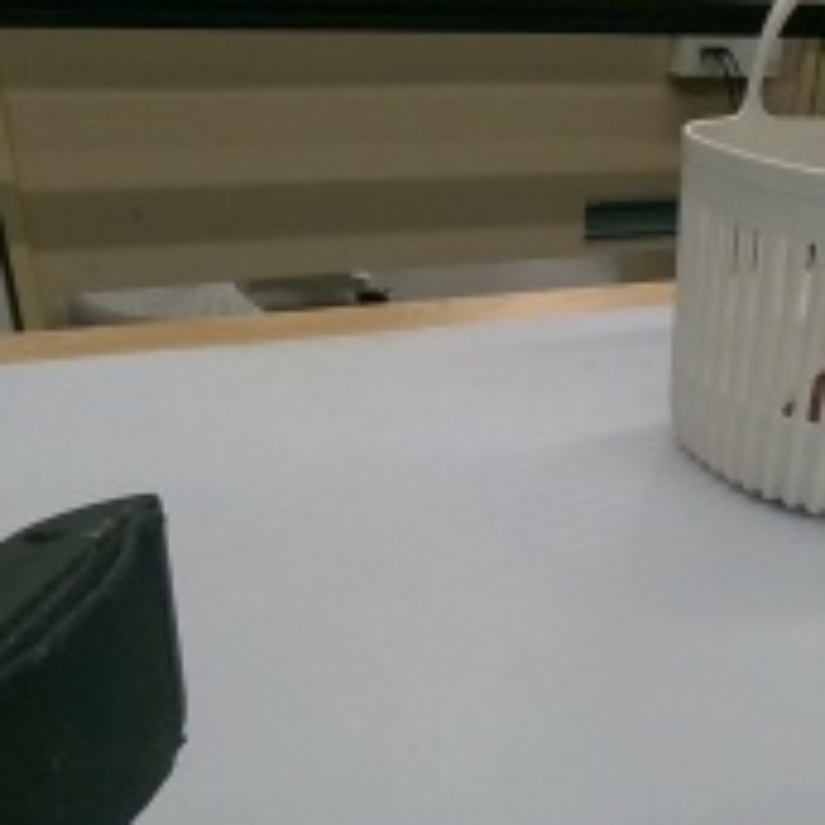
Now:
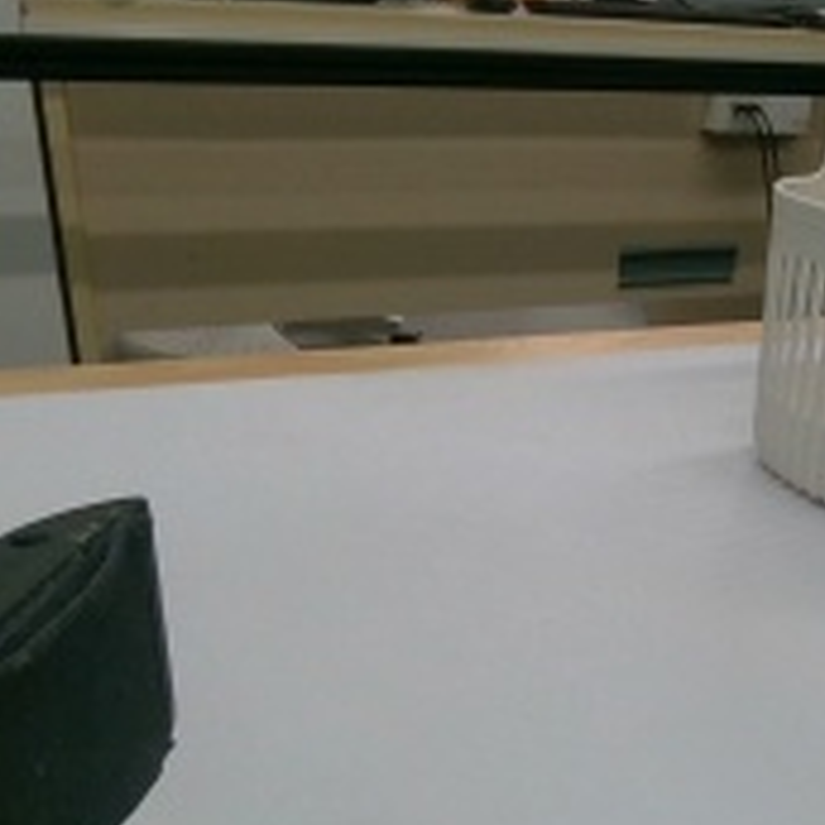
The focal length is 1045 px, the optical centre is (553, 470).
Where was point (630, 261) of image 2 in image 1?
[598, 213]
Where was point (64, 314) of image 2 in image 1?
[4, 276]
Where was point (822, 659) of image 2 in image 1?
[721, 680]
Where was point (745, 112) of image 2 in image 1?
[713, 55]
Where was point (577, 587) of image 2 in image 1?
[450, 595]
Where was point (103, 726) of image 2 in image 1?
on the gripper
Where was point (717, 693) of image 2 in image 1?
[592, 726]
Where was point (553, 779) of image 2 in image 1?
out of view
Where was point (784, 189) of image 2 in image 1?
[693, 133]
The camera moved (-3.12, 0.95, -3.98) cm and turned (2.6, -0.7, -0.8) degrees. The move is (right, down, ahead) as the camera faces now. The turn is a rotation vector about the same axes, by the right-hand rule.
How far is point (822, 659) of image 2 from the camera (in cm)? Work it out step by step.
Match in image 1: (721, 680)
Lens distortion: small
With the camera's turn undone = (721, 680) rotated by (-2.6, 0.7, 0.8) degrees = (733, 733)
Shift in x = 733 - 822 = -89 px
Pixels from centre = 733 - 553 = 180 px
Depth = (focal length * move right - pixels from centre * move ahead) / shift = (1045 * (-3.12) - 180 * (-3.98)) / (-89) = (-3260.4 - (-716.4)) / (-89) = -2544 / (-89) = 28.6 cm
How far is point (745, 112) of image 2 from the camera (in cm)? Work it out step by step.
Match in image 1: (713, 55)
Lens distortion: small
With the camera's turn undone = (713, 55) rotated by (-2.6, 0.7, 0.8) degrees = (729, 111)
Shift in x = 729 - 745 = -16 px
Pixels from centre = 729 - 553 = 176 px
Depth = (focal length * move right - pixels from centre * move ahead) / shift = (1045 * (-3.12) - 176 * (-3.98)) / (-16) = (-3260.4 - (-700.48)) / (-16) = -2559.92 / (-16) = 160.0 cm
